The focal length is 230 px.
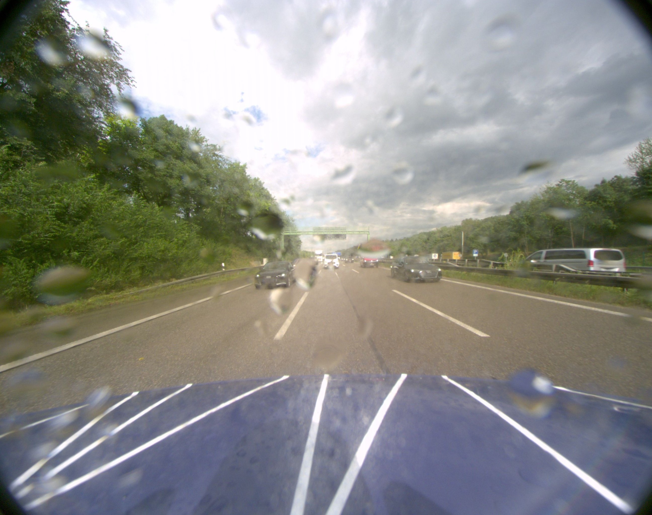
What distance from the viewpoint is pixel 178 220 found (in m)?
21.7

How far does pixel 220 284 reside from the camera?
1685 centimetres

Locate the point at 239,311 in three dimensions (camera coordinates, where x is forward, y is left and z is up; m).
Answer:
(7.40, 2.85, -1.66)

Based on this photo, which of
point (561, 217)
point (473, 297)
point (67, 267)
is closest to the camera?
point (473, 297)

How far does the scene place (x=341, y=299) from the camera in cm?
892

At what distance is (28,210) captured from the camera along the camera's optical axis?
958 centimetres

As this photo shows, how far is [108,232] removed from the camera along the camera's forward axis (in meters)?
12.3

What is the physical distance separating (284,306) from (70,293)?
30.5ft

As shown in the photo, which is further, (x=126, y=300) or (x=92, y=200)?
(x=92, y=200)

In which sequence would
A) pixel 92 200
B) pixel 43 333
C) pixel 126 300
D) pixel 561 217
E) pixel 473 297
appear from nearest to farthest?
pixel 43 333 → pixel 473 297 → pixel 126 300 → pixel 92 200 → pixel 561 217

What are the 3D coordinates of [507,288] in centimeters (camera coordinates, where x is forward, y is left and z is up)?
(975, -767, -122)

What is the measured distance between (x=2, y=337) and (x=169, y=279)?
10863 millimetres

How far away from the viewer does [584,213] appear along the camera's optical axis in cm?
4195

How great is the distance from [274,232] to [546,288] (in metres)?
38.9

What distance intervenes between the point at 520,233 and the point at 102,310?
91.0 meters

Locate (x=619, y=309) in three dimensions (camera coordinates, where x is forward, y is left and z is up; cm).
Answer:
(608, -775, -132)

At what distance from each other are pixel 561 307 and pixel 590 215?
64.8m

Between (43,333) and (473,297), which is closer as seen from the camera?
(43,333)

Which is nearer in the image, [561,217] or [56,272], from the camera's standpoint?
[56,272]

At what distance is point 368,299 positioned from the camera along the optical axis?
8732 millimetres

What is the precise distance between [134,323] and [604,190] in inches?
2878

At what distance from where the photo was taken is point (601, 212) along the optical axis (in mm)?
48388

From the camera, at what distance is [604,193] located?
147 ft
